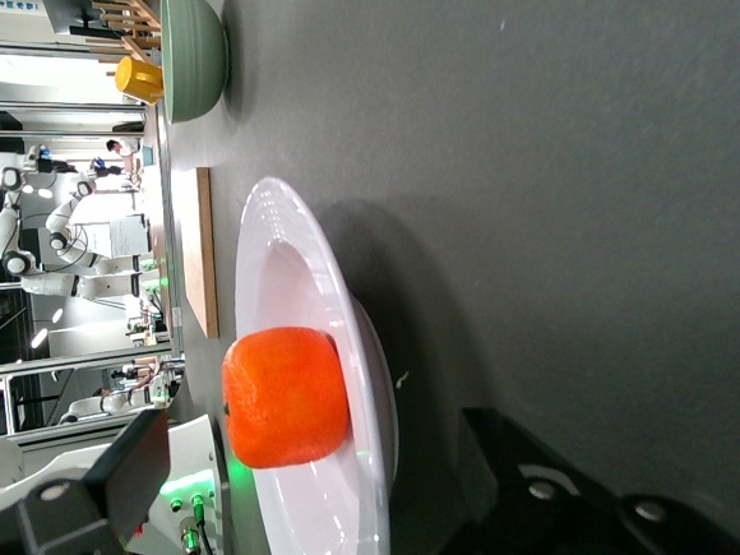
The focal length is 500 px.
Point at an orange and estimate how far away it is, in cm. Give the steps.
Pixel: (285, 388)
Opposite edges: (276, 328), (293, 463)
Span in pixels = √((293 - 276)² + (463 - 328)²) = 136 px
Real span ≈ 6.0 cm
Distance from the camera = focal length × real span / span in pixels = 500 × 6.0 / 136 = 22.1 cm
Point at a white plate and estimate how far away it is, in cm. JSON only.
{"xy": [324, 507], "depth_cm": 24.9}
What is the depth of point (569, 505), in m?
0.099
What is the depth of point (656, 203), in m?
0.096
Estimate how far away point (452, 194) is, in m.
0.158
